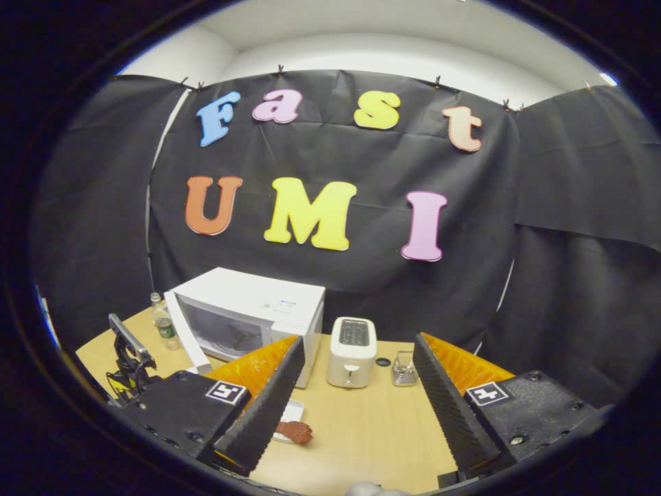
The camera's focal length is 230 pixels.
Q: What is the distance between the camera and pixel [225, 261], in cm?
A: 93.5 centimeters
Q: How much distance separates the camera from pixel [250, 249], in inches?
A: 36.1 inches
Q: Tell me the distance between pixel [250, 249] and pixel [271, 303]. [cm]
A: 44.6 centimeters
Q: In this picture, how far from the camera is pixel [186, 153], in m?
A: 0.902 meters
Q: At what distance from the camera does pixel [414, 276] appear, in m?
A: 0.838 meters
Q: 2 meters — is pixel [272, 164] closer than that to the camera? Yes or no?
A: Yes
